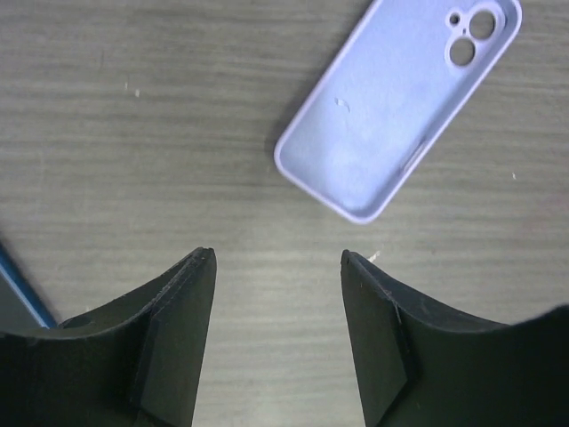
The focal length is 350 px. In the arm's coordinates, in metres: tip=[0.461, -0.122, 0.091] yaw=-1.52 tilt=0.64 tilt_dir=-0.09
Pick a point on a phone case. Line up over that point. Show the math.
Phone case: at (394, 88)
Where the gripper would land: (266, 216)
Gap right in the picture ≈ 0.075 m
Gap up in the picture ≈ 0.076 m
Picture right, in the arm's axes = (cos(yaw), sin(yaw)) = (cos(-1.52), sin(-1.52)) = (0.051, -0.999)
Picture up, in the arm's axes = (-sin(yaw), cos(yaw)) = (0.999, 0.051)
Move = gap right * picture right + gap up * picture up = 0.075 * (0.051, -0.999) + 0.076 * (0.999, 0.051) = (0.080, -0.071) m
Target = tip + move = (0.461, -0.122) + (0.080, -0.071) = (0.541, -0.193) m
Length of the move = sqrt(0.080^2 + (-0.071)^2) = 0.107 m
Lined up before the move (within 0.02 m)? 0.107 >= 0.02, so no
